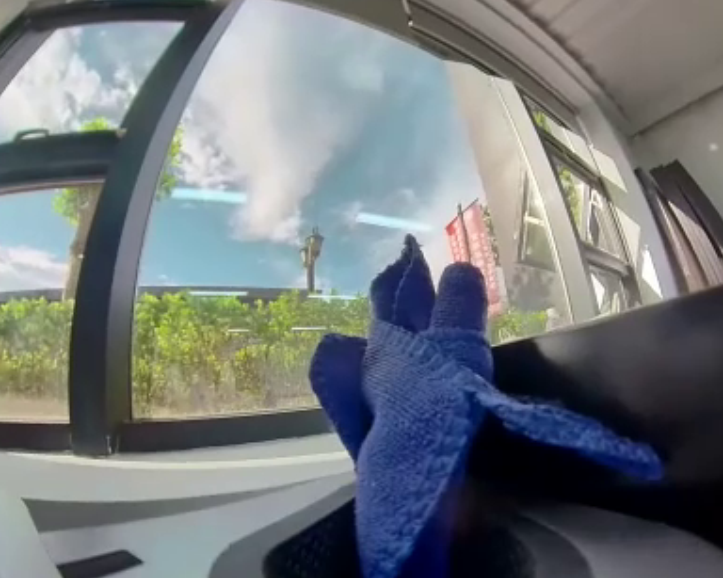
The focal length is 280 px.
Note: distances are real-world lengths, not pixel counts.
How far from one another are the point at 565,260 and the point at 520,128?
89.6 centimetres

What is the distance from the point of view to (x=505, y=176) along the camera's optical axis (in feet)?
4.598

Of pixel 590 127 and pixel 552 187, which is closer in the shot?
pixel 552 187

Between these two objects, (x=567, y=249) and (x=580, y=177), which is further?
(x=580, y=177)

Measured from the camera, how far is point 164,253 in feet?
2.133

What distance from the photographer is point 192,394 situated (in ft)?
1.929

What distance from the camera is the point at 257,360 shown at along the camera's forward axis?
2.222 ft

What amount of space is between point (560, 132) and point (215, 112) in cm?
224.3

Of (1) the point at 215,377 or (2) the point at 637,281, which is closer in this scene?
(1) the point at 215,377

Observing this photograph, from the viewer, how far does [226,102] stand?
821 mm

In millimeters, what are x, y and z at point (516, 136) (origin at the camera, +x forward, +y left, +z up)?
(1506, -903, 960)

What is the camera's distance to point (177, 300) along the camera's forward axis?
64.1cm

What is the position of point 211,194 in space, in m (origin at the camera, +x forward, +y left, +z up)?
(0.739, 0.404, 0.259)

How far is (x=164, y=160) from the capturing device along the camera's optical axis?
2.217ft

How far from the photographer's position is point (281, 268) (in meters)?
0.770

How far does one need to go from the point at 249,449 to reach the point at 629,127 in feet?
12.819

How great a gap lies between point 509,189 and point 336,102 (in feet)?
3.176

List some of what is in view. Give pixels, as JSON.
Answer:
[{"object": "blue cloth", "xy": [415, 396]}]
